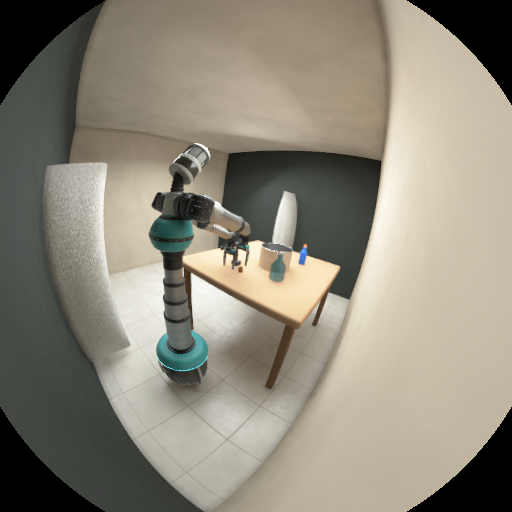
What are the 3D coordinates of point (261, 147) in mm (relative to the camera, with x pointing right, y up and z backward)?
(100, 1980, -2854)

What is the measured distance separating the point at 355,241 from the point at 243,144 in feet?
8.279

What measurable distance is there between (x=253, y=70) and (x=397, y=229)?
1.360 meters

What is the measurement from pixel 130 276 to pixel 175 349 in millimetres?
2098

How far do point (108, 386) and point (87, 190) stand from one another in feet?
4.482

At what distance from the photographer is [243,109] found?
1446mm

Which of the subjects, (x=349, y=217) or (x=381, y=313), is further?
(x=349, y=217)

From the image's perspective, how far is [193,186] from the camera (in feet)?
10.388

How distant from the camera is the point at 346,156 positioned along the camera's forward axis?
2.254m

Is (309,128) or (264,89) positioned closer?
(264,89)

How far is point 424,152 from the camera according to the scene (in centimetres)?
18.3

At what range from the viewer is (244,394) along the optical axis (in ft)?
3.455

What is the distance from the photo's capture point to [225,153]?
3496 mm

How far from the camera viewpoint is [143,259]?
2.742 meters

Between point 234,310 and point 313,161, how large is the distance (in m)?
2.589

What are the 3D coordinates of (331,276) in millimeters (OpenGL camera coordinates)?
(654, -178, -1450)

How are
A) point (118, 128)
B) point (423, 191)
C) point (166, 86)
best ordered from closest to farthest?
point (423, 191), point (166, 86), point (118, 128)

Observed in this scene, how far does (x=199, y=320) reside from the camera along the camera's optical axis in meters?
1.807

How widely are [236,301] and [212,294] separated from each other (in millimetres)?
353

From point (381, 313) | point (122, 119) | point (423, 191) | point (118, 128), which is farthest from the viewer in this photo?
point (118, 128)

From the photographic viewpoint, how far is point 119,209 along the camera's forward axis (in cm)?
213.6

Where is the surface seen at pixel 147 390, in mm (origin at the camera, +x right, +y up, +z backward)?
(-796, -987, -877)
